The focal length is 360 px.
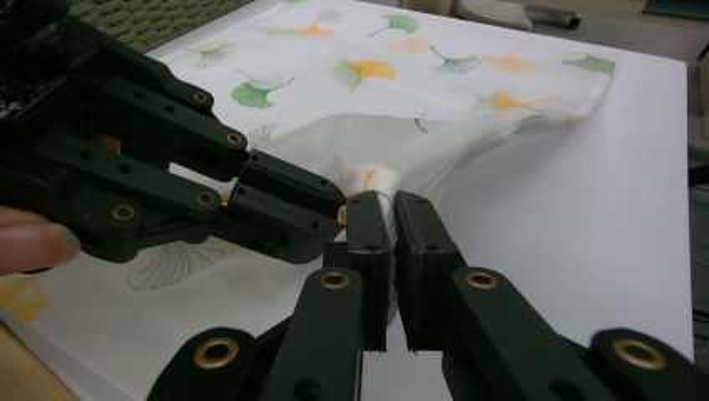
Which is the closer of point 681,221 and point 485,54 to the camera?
point 681,221

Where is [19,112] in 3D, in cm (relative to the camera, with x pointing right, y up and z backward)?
(-8.9, 2.3, -9.6)

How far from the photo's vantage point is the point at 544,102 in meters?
0.311

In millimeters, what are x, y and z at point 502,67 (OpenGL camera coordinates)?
(146, 130, -355)

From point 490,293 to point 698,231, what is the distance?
1.347 meters

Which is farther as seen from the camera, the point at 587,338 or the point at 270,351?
the point at 587,338

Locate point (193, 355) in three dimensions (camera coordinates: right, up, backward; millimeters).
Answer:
(-24, -23, -54)

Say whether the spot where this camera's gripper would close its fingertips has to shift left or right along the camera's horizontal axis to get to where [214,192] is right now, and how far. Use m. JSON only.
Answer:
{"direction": "left", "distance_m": 0.053}

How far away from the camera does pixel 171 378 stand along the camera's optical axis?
0.050 metres

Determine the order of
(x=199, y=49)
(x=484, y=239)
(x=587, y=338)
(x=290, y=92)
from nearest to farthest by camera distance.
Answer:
(x=587, y=338), (x=484, y=239), (x=290, y=92), (x=199, y=49)

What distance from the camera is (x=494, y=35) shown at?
408 mm

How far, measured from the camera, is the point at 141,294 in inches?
7.85

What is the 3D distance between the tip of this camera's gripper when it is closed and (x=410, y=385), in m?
0.093

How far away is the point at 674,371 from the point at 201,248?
0.217m

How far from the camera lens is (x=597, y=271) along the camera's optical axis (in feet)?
0.661

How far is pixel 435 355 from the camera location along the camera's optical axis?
0.562 ft

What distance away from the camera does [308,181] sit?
128 mm

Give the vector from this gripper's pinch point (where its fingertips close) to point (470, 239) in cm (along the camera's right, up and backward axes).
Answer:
(6.1, -1.7, -10.6)

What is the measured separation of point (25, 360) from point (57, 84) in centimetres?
15.0

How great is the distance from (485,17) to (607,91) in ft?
4.975

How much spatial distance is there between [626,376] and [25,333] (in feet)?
0.818

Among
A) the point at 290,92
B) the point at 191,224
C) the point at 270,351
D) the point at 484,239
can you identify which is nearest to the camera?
the point at 270,351

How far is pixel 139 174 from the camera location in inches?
4.15

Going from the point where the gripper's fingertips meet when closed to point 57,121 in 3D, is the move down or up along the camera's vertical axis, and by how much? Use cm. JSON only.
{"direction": "up", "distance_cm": 3.0}

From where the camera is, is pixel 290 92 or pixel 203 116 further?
pixel 290 92

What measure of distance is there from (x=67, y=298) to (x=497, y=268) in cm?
23.9

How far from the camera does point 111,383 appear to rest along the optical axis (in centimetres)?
16.9
